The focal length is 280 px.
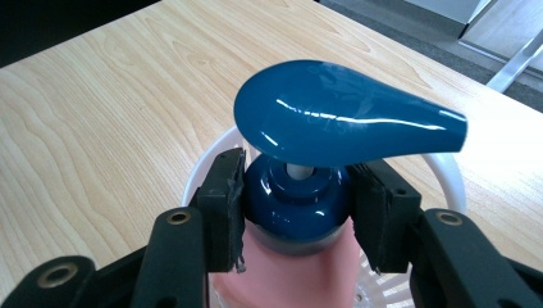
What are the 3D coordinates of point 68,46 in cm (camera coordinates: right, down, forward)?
(-26.3, -13.9, 35.9)

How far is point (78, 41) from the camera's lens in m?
0.36

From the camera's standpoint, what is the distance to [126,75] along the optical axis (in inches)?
12.79

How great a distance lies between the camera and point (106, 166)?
255mm

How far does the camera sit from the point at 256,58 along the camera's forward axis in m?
0.34

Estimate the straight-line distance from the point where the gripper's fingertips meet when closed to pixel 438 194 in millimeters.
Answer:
181

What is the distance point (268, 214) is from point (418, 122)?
0.155 feet

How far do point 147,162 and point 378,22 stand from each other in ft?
5.05

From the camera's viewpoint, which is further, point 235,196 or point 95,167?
point 95,167

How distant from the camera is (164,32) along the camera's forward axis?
0.37 m

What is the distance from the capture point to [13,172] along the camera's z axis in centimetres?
25.4

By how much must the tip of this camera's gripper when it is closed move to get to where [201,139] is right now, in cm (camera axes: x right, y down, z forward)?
(-7.6, -2.1, 15.8)

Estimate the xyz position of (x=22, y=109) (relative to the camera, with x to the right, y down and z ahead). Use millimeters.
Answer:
(-268, -47, 298)

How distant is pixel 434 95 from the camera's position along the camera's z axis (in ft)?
0.98

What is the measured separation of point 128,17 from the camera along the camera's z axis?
0.40 meters

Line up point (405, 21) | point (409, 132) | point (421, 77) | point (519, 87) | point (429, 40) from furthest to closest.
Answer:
point (405, 21)
point (429, 40)
point (519, 87)
point (421, 77)
point (409, 132)

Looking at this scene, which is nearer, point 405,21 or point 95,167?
point 95,167

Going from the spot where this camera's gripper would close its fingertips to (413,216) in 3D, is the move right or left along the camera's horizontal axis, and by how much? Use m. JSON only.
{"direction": "right", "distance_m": 0.028}

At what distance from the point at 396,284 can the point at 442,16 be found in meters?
1.57

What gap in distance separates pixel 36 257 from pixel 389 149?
10.46 inches

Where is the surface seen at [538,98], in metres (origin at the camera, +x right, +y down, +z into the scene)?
(1.100, -0.228, 1.139)

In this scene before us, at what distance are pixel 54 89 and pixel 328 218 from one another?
1.192ft

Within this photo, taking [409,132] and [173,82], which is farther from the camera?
[173,82]

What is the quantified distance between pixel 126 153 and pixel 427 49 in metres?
1.46

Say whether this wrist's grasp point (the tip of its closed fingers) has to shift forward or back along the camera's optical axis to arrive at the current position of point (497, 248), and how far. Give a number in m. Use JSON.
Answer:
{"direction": "forward", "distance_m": 0.095}

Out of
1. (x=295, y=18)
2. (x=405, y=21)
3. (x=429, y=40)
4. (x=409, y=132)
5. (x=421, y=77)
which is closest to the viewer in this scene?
(x=409, y=132)

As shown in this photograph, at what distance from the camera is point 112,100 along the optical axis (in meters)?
0.30
